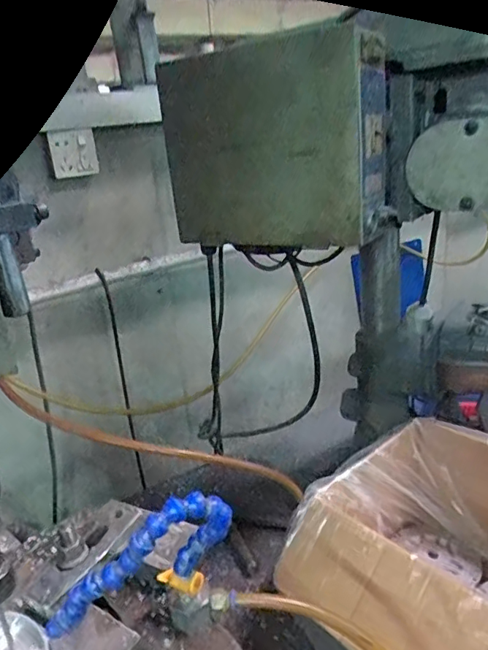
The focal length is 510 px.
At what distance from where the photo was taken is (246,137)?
2.298 ft

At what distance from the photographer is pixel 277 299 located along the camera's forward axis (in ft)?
4.452

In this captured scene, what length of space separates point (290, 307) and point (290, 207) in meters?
0.680

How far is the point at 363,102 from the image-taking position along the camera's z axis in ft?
2.024

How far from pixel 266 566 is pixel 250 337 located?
65.1 centimetres

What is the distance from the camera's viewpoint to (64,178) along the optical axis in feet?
3.270

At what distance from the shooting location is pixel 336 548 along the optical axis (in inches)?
24.97

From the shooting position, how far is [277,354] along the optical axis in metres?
1.450

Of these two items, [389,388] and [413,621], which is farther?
[389,388]

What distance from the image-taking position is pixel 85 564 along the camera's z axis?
42.7cm

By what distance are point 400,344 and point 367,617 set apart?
496 millimetres

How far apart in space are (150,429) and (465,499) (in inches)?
28.07

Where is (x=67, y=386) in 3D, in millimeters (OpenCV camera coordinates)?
(-381, 133, 1109)

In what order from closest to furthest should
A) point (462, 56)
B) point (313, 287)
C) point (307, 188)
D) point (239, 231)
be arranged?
1. point (462, 56)
2. point (307, 188)
3. point (239, 231)
4. point (313, 287)

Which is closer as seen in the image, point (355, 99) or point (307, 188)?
point (355, 99)

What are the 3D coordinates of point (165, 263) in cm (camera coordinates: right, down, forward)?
(-17.4, -13.7, 113.5)

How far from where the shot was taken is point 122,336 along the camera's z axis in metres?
1.149

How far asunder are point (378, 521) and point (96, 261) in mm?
764

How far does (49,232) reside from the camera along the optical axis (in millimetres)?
1045

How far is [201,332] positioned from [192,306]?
7.5cm

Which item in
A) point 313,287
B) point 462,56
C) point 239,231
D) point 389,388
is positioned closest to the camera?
point 462,56

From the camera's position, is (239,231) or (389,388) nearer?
(239,231)

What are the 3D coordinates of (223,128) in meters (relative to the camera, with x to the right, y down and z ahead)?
(-0.029, -0.273, 0.715)
